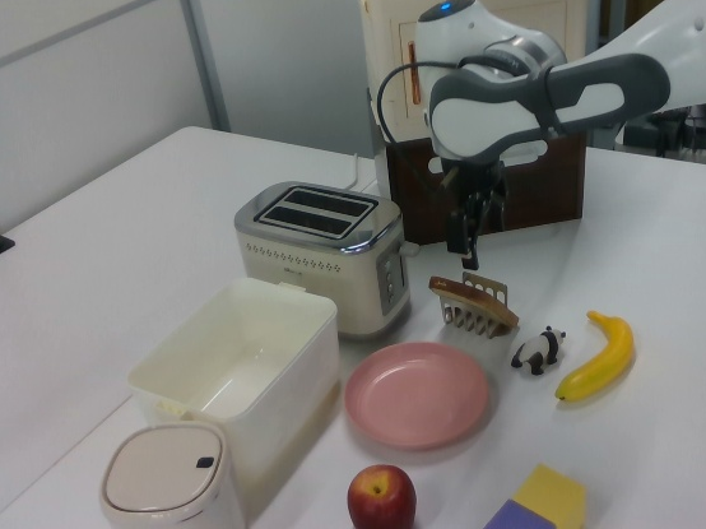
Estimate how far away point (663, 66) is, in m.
0.68
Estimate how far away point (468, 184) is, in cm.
97.7
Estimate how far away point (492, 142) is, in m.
0.79
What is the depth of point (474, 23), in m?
0.86
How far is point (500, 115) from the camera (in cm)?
76.7
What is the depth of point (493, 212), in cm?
109.2
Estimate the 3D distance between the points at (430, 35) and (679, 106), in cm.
29.6
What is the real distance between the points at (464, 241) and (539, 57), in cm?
26.3
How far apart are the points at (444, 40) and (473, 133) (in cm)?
13.9
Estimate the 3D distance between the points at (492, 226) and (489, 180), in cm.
14.2
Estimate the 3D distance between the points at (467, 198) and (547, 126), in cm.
25.5
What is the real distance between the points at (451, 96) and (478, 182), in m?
0.21
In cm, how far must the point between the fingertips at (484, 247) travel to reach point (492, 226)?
4.4
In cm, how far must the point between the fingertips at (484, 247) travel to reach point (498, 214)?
5.2
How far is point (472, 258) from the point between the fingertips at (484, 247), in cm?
5.6
